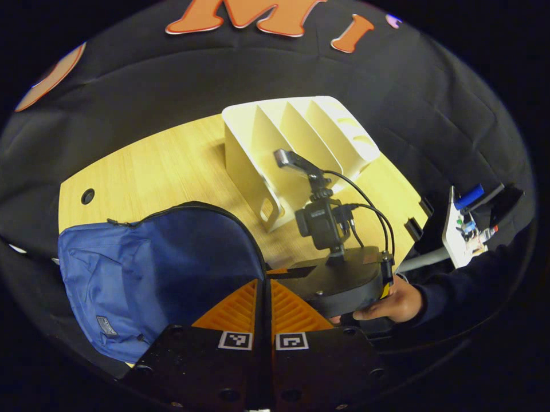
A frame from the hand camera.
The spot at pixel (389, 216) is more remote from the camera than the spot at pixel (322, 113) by 0.093 m.
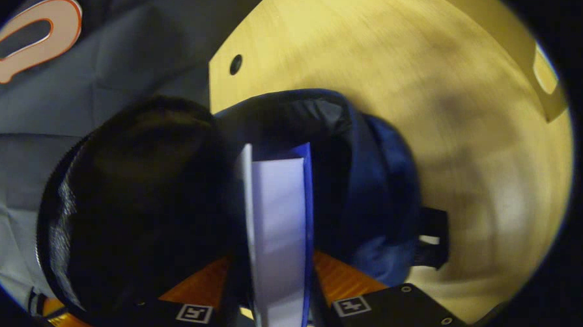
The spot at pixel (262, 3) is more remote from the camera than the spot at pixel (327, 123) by 0.140 m.
